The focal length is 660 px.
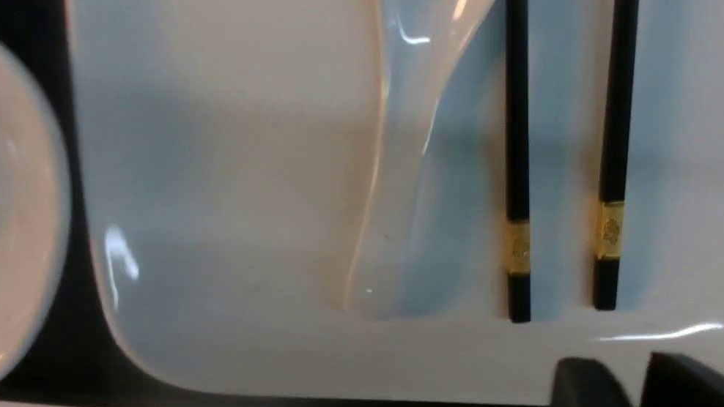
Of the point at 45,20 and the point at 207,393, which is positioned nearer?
the point at 45,20

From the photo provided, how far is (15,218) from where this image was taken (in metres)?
0.226

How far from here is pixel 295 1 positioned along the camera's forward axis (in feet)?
0.656

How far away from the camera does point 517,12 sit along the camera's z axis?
0.195 metres

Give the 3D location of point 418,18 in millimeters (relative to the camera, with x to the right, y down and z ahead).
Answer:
(17, -54, 197)

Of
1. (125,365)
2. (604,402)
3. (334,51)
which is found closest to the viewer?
(604,402)

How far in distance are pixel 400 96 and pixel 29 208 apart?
0.125 m

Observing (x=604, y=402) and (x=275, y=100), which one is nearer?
(x=604, y=402)

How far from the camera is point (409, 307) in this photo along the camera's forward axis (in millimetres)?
225

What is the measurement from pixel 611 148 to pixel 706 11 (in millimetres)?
45

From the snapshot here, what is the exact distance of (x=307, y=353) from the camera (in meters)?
0.229

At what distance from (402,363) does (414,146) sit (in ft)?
0.253

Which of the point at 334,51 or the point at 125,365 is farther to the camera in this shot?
the point at 125,365

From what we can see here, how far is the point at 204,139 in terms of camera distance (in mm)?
215

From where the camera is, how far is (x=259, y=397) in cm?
24.1

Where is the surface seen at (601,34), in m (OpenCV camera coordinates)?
(0.069, -0.049, 0.194)

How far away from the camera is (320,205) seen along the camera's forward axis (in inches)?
8.58

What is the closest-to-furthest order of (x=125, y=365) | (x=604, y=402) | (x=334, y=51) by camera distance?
(x=604, y=402) < (x=334, y=51) < (x=125, y=365)

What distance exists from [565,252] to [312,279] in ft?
0.278

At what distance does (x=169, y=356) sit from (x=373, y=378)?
0.070m

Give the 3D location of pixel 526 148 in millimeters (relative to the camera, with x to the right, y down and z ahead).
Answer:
(51, -17, 207)

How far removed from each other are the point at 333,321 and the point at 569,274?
0.081 meters

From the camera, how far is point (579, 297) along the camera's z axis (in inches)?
8.67
